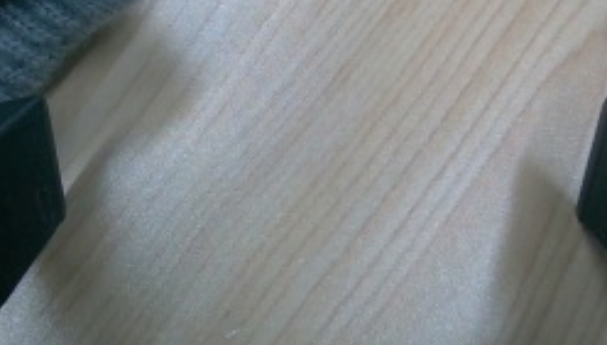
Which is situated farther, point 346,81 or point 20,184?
point 346,81

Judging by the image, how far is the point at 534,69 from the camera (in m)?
0.11

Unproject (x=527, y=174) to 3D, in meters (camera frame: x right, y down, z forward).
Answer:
(0.041, 0.000, 0.100)

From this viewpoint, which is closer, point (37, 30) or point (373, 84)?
point (37, 30)

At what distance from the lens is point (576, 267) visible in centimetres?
9.6

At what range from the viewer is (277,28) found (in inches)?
4.25

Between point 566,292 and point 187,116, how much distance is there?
0.245ft

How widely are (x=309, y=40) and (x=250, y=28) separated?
0.041 feet

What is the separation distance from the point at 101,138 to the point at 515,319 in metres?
0.08

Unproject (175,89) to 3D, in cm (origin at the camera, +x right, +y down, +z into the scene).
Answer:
(-2.5, -1.6, 10.3)

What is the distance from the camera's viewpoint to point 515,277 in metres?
0.10

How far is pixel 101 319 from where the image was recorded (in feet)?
0.29

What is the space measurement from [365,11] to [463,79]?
0.03 m

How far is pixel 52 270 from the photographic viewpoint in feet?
0.30

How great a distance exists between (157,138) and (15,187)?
3.3 cm

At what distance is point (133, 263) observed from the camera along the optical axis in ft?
0.30

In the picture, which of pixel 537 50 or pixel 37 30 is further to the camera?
pixel 537 50

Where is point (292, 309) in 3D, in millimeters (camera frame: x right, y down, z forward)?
(-2, 23, 91)

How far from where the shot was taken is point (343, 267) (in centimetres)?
9.4

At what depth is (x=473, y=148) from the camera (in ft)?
0.33

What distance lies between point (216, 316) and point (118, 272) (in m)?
0.02
